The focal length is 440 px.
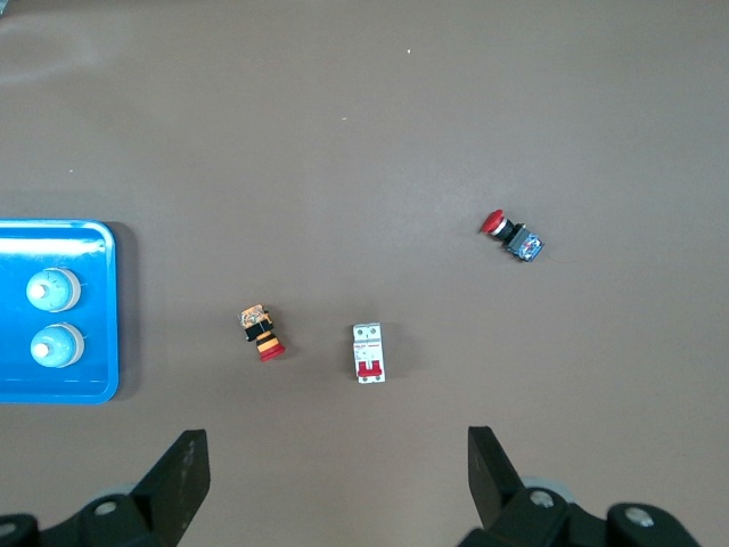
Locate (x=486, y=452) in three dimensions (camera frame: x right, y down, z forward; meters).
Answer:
(0.035, 0.052, 0.128)

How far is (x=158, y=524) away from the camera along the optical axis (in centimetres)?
11.4

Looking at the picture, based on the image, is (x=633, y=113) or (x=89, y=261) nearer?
(x=633, y=113)

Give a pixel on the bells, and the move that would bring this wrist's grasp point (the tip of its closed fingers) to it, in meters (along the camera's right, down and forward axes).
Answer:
(52,292), offset (-0.428, -0.036, 0.446)

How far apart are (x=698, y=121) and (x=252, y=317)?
2.189ft

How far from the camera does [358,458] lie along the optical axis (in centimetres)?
64.6

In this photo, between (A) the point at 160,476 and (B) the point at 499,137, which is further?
(B) the point at 499,137

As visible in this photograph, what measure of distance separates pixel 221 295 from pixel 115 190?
21.7 cm

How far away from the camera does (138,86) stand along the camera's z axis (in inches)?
24.57

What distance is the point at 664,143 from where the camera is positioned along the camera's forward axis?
0.599m

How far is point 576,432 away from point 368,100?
21.94 inches

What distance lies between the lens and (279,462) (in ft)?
2.137

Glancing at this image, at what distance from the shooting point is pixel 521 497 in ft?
0.348

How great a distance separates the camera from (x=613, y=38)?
1.944 ft

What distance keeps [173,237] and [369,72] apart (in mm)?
365

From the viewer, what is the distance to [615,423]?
2.056ft

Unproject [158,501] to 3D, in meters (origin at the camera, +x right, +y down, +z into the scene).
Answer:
(-0.055, 0.060, 0.115)

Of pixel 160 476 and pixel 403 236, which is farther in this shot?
pixel 403 236
